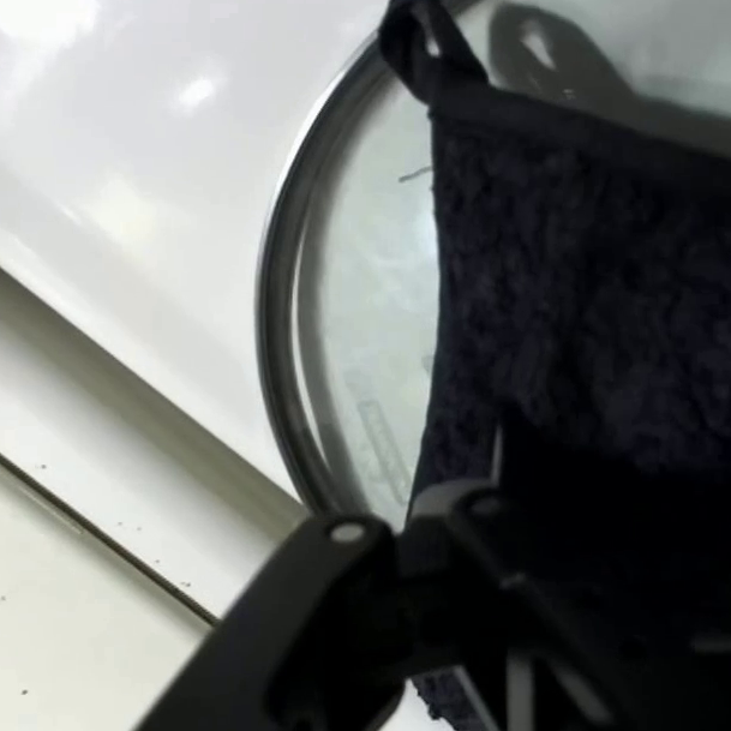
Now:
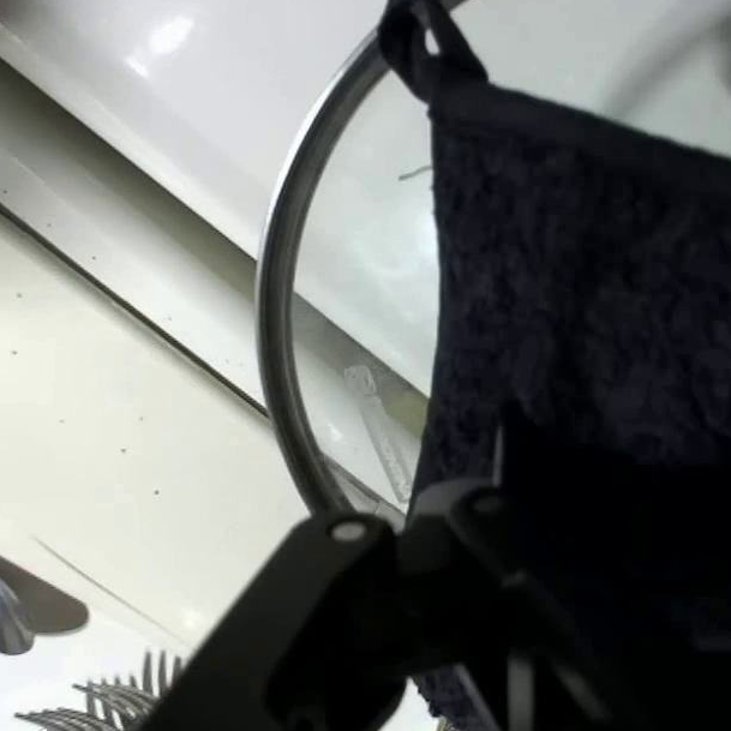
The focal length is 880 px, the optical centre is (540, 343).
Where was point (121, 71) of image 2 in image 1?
out of view
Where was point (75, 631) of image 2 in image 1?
out of view
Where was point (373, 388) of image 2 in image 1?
hidden
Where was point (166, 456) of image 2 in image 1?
[36, 645]
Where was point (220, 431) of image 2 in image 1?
[107, 615]
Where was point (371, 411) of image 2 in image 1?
hidden
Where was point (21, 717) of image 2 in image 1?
out of view
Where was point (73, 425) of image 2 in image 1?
out of view
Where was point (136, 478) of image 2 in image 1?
out of view
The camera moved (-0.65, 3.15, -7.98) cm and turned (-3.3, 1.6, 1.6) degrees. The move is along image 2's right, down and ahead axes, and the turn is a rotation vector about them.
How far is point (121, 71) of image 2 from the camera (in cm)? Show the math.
Match in image 1: out of view, so can't triangulate
Depth ≈ 27.8 cm
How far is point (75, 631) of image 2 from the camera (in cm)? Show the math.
Match in image 1: out of view, so can't triangulate
Depth ≈ 36.3 cm
